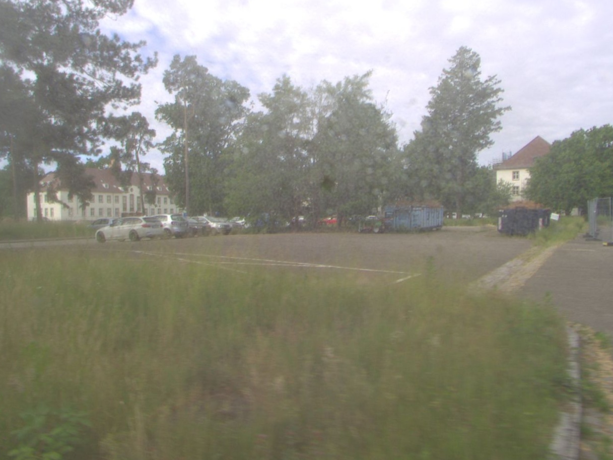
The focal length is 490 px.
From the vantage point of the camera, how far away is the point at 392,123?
3323 cm

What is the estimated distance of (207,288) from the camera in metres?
5.79

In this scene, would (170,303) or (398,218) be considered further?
(398,218)

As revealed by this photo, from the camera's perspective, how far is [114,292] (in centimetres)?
570

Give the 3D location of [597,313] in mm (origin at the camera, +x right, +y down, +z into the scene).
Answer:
(4375, 1202, 7654)

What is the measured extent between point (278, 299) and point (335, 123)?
89.2 feet

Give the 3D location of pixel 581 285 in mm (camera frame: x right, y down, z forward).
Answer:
(5641, 1102, 10445)

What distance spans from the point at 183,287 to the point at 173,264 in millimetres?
308

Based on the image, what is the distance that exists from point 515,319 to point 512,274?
7109 mm

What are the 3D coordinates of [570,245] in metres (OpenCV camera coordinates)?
(11.69, 0.65, 22.41)

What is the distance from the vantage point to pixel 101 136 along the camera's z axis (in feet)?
68.9

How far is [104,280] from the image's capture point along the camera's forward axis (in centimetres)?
576

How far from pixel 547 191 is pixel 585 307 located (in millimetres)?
73620

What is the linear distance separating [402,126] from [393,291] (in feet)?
91.5

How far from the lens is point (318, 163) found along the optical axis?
34019 mm

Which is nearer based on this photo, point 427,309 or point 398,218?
point 427,309

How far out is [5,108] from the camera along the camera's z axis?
20415 mm

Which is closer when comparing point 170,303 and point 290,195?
point 170,303

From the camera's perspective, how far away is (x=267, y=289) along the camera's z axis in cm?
559

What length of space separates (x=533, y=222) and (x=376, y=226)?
8948 millimetres

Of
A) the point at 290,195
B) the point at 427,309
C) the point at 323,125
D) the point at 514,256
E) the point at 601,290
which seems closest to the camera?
the point at 427,309

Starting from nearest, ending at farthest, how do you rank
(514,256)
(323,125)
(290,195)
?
(514,256)
(323,125)
(290,195)

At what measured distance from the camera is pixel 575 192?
6778 centimetres
